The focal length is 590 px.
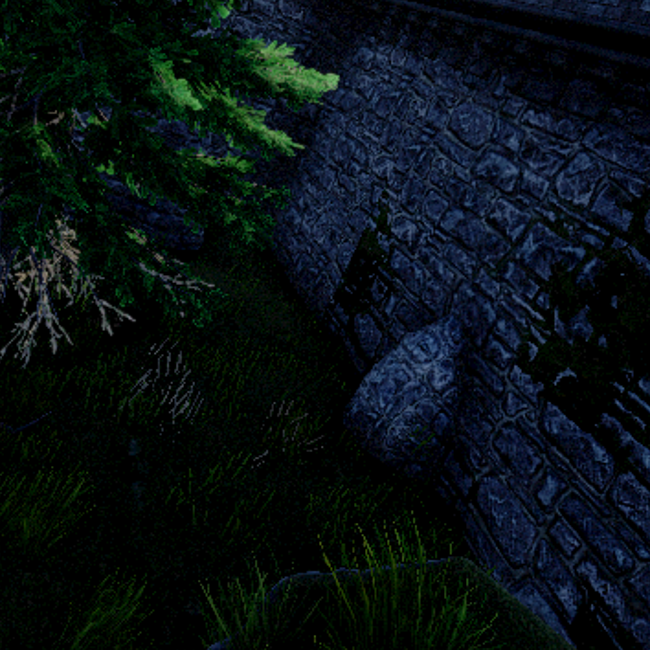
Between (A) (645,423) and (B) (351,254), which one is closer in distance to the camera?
(A) (645,423)

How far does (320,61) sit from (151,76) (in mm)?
13994

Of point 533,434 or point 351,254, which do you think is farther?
point 351,254

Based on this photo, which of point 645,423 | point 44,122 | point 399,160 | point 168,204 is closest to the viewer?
point 44,122

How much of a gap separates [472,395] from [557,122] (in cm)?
487

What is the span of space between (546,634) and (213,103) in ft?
18.6

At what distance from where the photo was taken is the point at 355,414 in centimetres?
1098

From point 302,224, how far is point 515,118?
7702 millimetres

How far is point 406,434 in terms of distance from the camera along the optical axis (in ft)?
34.7

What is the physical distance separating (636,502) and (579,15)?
7.14 m

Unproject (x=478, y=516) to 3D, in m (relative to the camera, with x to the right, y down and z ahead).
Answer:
(2.49, 2.97, 9.94)

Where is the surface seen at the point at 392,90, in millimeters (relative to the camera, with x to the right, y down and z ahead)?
(1663, -5770, 13611)

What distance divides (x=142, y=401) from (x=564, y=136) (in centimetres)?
769

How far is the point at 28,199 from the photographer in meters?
4.03

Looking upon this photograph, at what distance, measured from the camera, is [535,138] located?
9.67m

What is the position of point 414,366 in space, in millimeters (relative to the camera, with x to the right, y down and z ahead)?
(1592, 648, 10507)

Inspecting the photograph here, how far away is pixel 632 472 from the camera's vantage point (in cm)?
781

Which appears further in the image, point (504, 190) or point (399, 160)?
point (399, 160)

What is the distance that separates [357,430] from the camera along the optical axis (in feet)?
36.0

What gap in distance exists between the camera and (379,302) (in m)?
12.9

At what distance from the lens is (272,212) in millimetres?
18195

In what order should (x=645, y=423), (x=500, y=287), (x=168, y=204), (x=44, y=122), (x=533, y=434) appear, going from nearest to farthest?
(x=44, y=122), (x=645, y=423), (x=533, y=434), (x=500, y=287), (x=168, y=204)

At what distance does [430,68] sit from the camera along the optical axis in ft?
40.7
